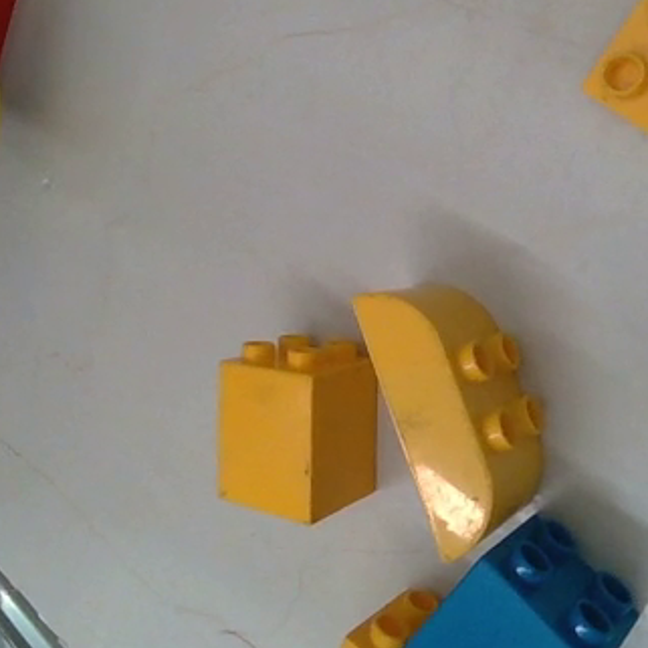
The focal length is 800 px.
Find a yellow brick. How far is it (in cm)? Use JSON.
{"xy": [297, 400], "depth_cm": 20.1}
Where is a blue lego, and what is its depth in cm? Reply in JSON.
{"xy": [531, 628], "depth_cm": 16.5}
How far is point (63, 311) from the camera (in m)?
0.307
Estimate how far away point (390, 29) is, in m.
0.219
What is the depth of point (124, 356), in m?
0.286
